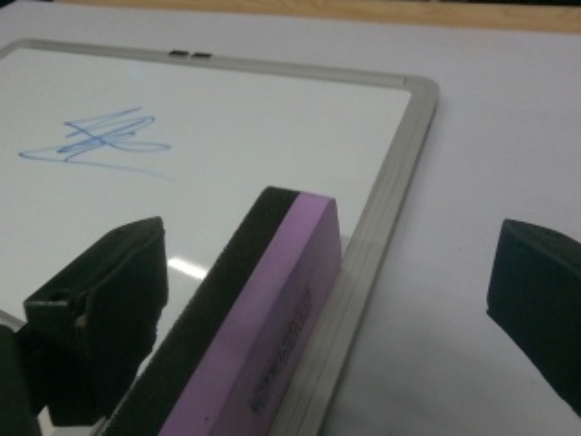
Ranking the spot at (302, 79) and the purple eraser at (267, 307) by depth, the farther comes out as the spot at (302, 79).
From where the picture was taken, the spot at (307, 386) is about 15.5 cm away.
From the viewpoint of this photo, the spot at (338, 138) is 25.2 cm away.
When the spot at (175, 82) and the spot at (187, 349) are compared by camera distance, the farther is the spot at (175, 82).
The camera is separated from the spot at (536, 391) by 15.1 cm.
